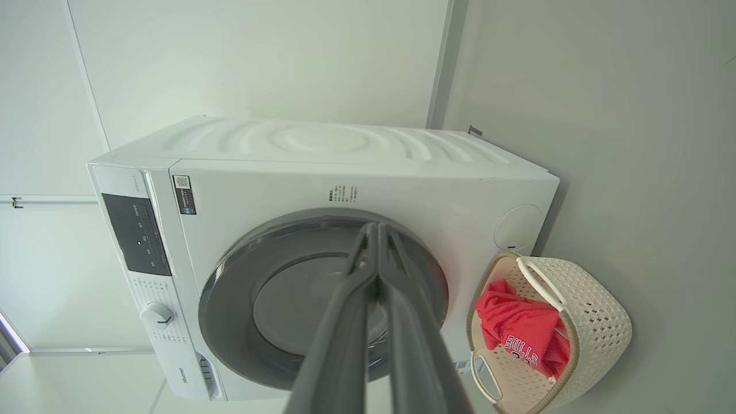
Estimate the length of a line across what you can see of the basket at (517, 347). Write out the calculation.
True span ≈ 29.6 cm
Edge pixels: (478, 387), (590, 275)
Apparent span = √((590 - 478)² + (387 - 275)²) = 158 px
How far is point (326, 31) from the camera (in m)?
0.861
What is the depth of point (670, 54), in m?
0.355
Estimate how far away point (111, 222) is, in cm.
41.9
